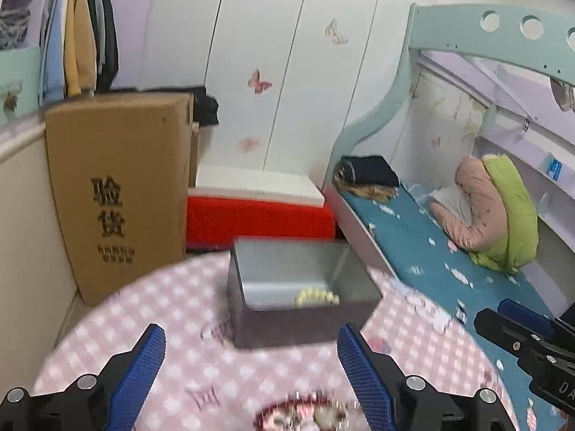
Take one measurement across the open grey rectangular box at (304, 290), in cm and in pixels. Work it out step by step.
True span ≈ 11.6 cm
Endpoints: (304, 240), (304, 345)
Span in pixels = 345 − 240 = 105 px
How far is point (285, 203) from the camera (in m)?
1.320
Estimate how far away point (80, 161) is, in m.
0.683
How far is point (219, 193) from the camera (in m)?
1.265
